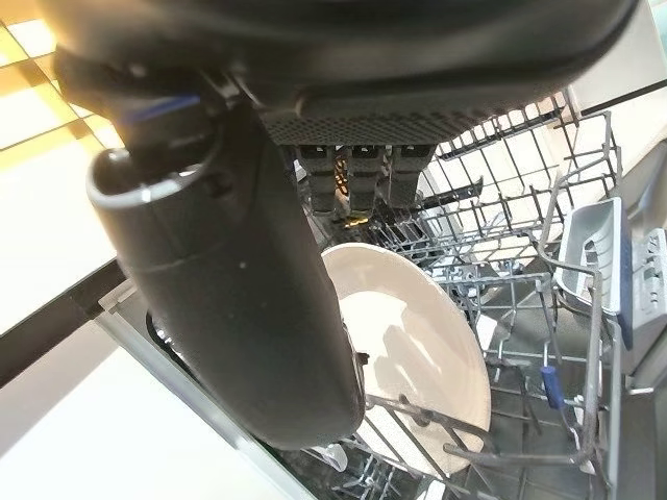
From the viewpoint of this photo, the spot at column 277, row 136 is 3 inches away.
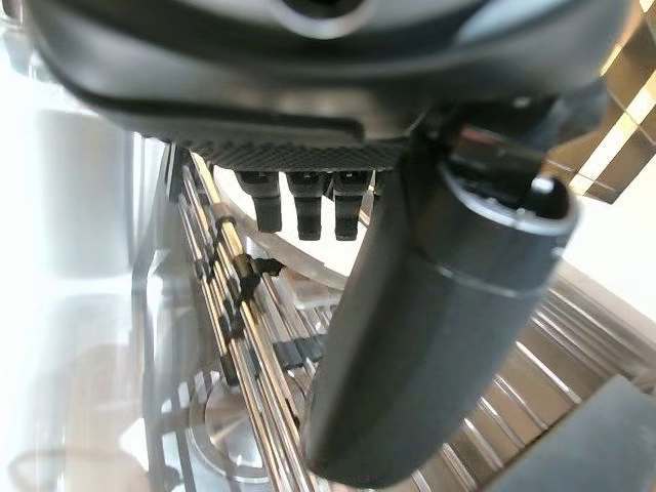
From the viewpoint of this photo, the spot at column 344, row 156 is 3 inches away.
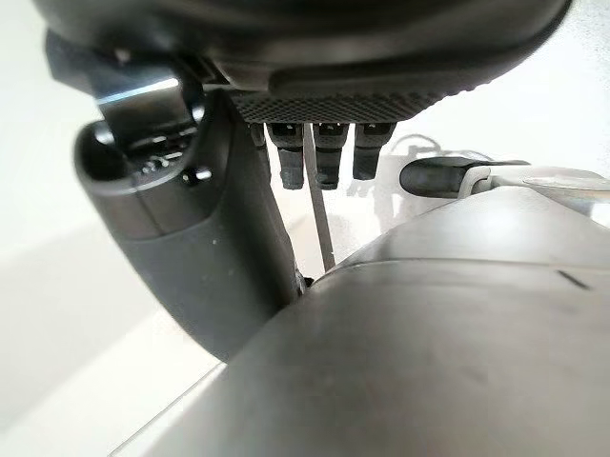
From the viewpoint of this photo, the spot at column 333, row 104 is 3 inches away.
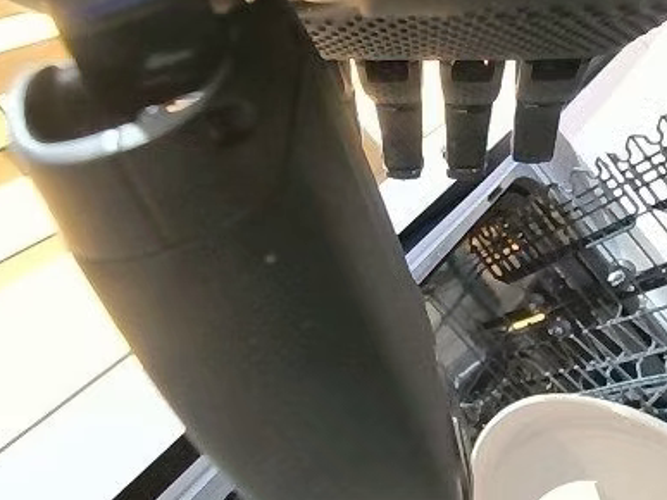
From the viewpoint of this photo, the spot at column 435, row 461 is 3 inches away.
